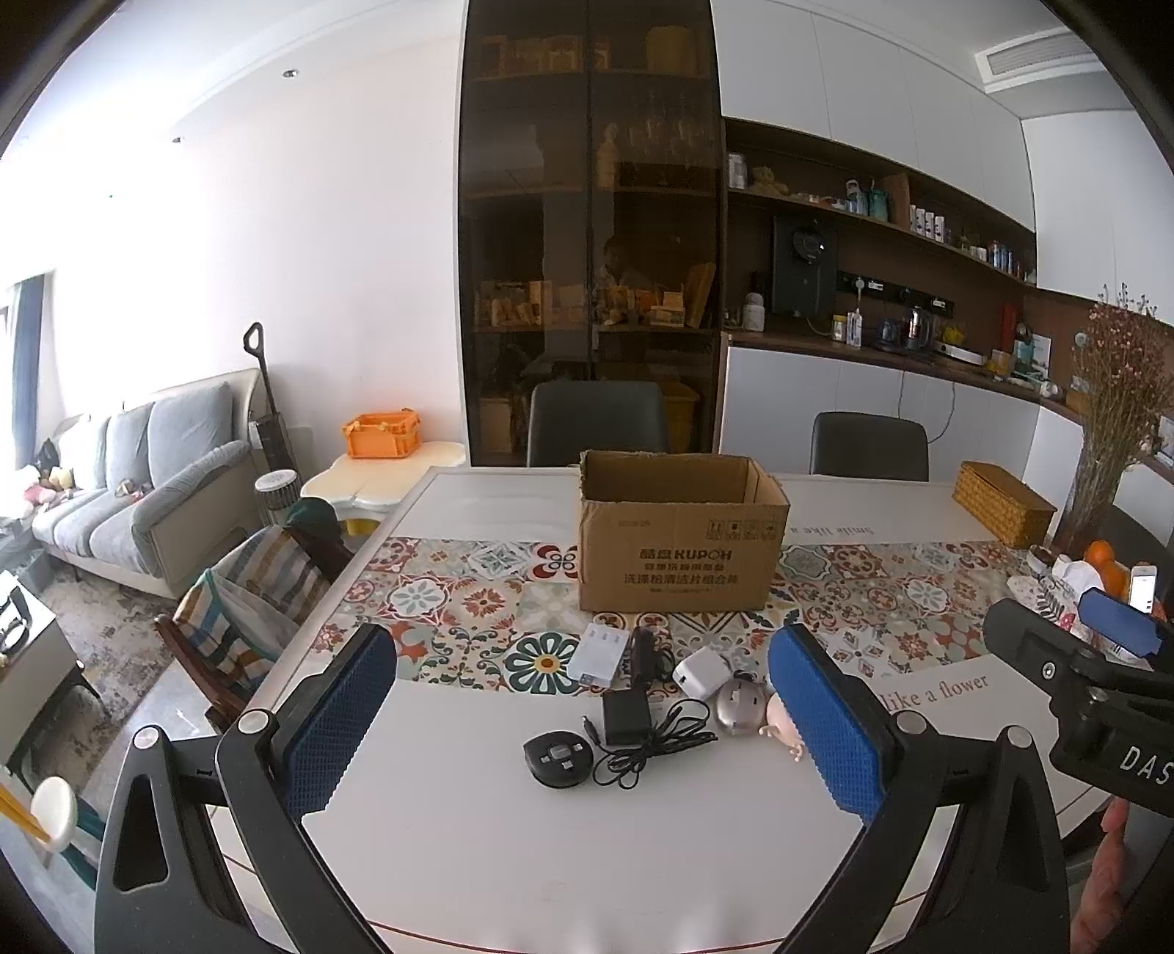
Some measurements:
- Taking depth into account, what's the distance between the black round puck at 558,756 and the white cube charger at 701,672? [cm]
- ~15.9 centimetres
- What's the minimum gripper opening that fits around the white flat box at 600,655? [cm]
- ~4.9 centimetres
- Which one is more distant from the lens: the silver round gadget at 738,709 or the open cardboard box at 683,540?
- the open cardboard box
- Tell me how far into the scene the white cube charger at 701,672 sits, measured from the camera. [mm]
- ~400 millimetres
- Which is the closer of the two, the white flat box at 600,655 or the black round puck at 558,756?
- the black round puck
